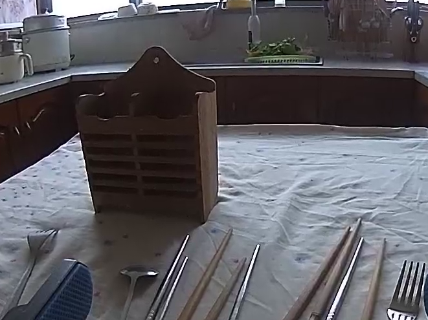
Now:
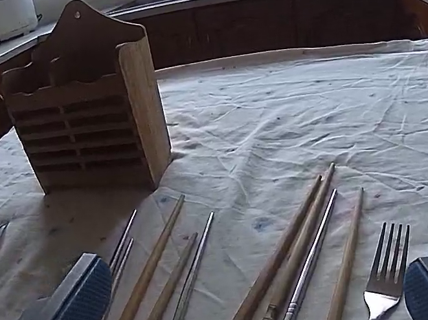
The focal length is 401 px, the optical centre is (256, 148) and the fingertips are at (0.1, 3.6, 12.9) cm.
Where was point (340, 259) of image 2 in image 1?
[368, 287]
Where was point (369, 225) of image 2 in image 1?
[390, 266]
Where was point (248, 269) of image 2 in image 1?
[292, 288]
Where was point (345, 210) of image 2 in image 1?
[371, 253]
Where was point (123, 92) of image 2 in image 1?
[196, 132]
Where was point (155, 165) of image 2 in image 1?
[207, 201]
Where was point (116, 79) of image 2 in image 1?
[191, 120]
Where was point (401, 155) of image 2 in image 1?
[416, 217]
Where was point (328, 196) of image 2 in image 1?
[357, 242]
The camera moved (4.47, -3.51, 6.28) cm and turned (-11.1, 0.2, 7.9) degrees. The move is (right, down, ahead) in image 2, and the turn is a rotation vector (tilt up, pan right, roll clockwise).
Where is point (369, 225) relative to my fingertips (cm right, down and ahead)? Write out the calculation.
Same point in image 1: (390, 266)
Lens distortion: too large to triangulate
Depth by eye ≈ 28.2 cm
Right of the camera ≈ 8.3 cm
Down from the camera ≈ 5.7 cm
Offset = (right, down, depth) - fingertips = (8.3, 5.7, 28.2) - (0.1, 3.6, 12.9) = (8.2, 2.1, 15.3) cm
Is that point where the fingertips would close? no
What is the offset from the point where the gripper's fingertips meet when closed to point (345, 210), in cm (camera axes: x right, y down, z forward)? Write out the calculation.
Same point in image 1: (371, 253)
Lens distortion: too large to triangulate
Depth by eye ≈ 30.3 cm
Right of the camera ≈ 7.0 cm
Down from the camera ≈ 4.9 cm
Offset = (right, down, depth) - fingertips = (7.0, 4.9, 30.3) - (0.1, 3.6, 12.9) = (6.9, 1.3, 17.4) cm
Is that point where the fingertips would close? no
